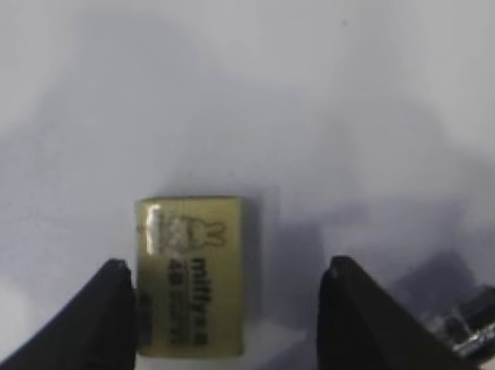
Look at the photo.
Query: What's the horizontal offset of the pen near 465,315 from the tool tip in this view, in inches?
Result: right 1.9in
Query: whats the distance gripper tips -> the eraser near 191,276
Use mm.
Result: 10mm
